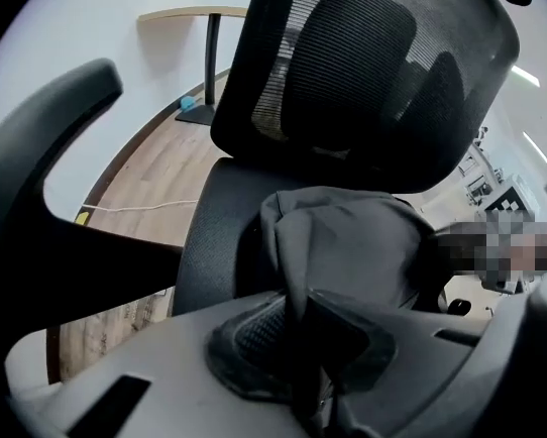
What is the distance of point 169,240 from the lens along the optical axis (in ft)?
1.947

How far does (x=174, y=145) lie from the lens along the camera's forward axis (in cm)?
80.0

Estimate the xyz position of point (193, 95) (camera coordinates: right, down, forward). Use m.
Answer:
(-0.734, -1.074, 1.051)

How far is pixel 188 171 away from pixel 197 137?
0.281 metres

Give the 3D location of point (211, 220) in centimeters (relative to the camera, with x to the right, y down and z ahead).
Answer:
(-7.8, 0.2, 18.7)

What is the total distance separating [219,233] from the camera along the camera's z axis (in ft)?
0.592

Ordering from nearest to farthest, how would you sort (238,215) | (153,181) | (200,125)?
(238,215)
(153,181)
(200,125)

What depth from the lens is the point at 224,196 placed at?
0.682 ft

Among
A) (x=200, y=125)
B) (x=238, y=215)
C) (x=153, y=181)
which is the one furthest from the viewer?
(x=200, y=125)

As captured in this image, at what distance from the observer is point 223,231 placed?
0.598ft

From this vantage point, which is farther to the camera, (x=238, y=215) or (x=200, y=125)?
(x=200, y=125)

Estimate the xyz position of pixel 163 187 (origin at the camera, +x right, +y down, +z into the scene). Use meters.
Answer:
(-0.554, -0.157, 0.684)

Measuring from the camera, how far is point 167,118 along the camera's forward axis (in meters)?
0.893

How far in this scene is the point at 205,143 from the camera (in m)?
0.844

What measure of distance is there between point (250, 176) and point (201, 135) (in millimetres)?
897

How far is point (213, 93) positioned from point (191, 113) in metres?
0.218

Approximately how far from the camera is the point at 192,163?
76.9cm

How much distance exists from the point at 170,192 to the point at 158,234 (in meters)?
0.216

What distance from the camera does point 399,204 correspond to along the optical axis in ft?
0.622

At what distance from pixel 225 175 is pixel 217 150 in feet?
2.435

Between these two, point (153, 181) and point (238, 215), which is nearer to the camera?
point (238, 215)

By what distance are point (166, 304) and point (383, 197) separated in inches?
32.93

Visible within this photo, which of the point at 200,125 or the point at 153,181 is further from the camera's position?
the point at 200,125
